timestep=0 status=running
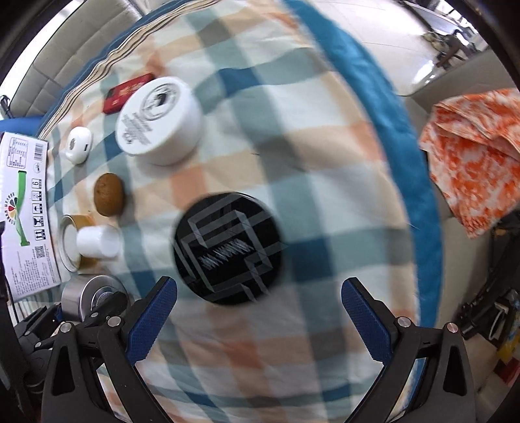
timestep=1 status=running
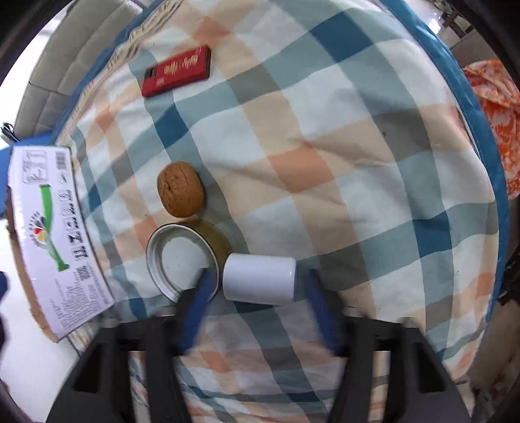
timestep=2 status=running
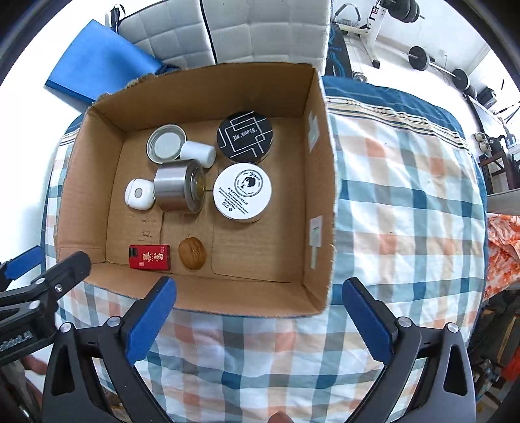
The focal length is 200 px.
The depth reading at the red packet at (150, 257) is 25.4 centimetres.
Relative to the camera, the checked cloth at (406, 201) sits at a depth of 25.1 centimetres.
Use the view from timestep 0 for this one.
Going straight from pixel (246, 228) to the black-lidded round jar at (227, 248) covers 2.4 centimetres.
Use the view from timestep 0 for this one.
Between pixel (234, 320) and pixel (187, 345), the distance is 6.7 centimetres.
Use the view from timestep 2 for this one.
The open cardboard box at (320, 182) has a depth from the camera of 19.3 centimetres.
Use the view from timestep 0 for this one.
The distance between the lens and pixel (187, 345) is 17.4 centimetres.
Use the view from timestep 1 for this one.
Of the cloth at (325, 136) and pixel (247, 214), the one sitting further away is pixel (247, 214).
